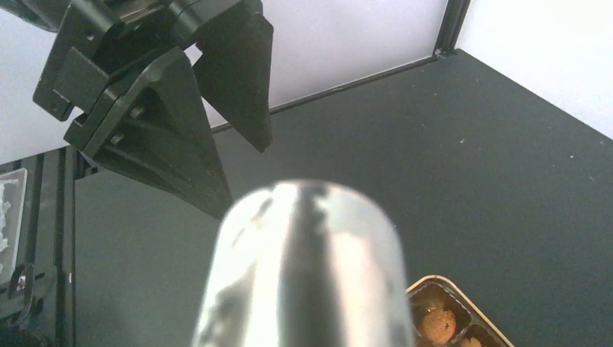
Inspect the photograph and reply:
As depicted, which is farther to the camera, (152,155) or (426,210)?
(426,210)

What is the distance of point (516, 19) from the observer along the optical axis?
0.526 metres

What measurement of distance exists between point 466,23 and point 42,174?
0.778 meters

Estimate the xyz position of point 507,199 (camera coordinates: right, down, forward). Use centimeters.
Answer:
(25.4, 3.1, 38.5)

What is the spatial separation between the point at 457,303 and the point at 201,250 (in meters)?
0.263

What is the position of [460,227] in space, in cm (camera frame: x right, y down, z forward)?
(18.3, 6.2, 36.2)

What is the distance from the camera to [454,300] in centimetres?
25.9

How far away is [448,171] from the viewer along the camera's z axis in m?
0.418

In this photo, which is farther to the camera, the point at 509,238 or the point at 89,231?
the point at 89,231

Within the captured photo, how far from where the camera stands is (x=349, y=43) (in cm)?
57.6

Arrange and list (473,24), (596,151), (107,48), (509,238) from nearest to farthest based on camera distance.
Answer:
(107,48) < (509,238) < (596,151) < (473,24)

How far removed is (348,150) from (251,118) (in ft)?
0.869

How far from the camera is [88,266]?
346 millimetres

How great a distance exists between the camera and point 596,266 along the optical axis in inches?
12.84

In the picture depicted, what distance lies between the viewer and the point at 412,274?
0.328m

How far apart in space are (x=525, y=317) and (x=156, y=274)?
1.232 ft

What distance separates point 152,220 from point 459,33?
66.5cm

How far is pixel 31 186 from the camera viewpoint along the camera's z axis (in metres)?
0.423

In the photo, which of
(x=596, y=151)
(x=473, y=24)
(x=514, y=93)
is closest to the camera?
(x=596, y=151)

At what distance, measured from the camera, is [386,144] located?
455 millimetres

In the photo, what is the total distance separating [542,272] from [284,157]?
0.328m

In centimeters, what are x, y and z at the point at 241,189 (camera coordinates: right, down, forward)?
(-8.0, 2.0, 41.1)

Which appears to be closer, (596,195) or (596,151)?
(596,195)
